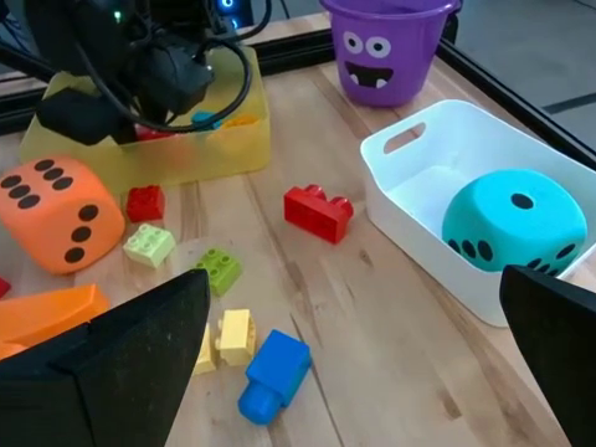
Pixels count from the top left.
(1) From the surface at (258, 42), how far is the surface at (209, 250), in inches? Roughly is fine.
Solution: About 16 in, straight-line.
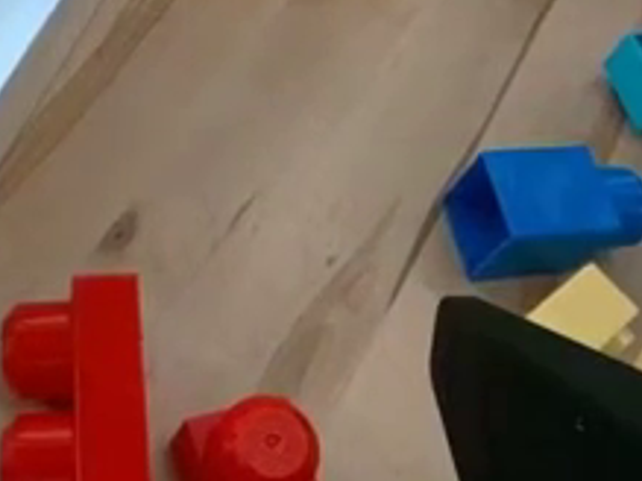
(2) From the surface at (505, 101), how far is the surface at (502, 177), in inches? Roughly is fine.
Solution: About 3 in, straight-line.
